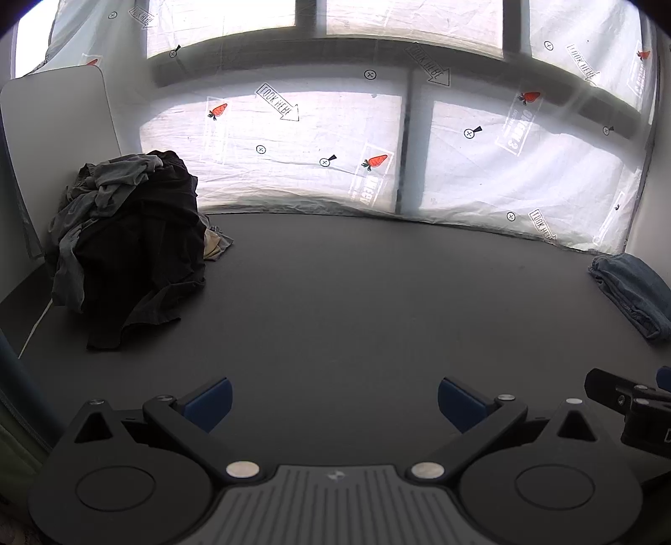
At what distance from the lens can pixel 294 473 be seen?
0.06 metres

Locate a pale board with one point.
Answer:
[55, 138]

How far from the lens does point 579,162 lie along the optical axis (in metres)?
0.66

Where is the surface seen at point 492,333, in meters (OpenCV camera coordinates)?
(0.285, 0.052, 0.515)

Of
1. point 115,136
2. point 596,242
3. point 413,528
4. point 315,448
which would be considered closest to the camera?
point 413,528

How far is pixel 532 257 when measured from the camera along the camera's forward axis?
748 millimetres

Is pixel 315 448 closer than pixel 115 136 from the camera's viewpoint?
Yes

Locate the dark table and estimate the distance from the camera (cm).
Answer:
(357, 302), 57.9 cm

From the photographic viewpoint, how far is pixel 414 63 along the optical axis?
23.41 inches

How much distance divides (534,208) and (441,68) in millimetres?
513

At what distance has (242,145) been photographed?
0.81 metres

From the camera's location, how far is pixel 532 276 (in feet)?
2.21

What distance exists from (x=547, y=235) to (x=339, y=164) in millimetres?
698

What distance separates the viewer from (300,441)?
36.3 centimetres

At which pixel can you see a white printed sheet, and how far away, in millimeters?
[336,147], 787 millimeters

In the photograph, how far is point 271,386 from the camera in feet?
1.40

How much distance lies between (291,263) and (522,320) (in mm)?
500

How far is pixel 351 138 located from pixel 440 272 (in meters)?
0.43

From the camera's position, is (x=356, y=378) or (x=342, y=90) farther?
(x=342, y=90)

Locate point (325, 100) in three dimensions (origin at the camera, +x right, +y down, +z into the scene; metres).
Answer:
(-0.023, -0.536, 0.697)
